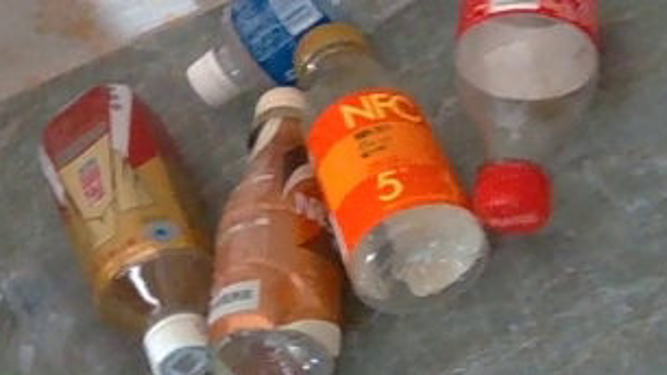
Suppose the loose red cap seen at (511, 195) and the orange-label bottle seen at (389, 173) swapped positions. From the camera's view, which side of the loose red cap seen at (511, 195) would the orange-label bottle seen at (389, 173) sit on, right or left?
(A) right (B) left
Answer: A
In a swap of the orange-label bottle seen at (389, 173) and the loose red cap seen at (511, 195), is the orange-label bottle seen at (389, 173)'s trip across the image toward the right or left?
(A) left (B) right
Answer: B
